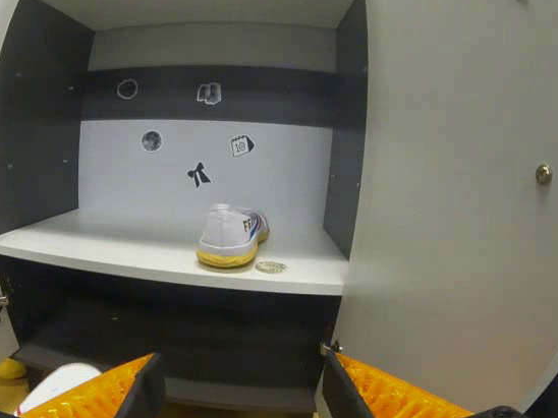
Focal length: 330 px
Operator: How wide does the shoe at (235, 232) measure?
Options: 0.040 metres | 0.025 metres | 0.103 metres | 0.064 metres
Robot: 0.064 metres
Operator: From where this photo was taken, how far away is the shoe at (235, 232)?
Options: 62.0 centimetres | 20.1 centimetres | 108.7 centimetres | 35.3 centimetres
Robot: 35.3 centimetres
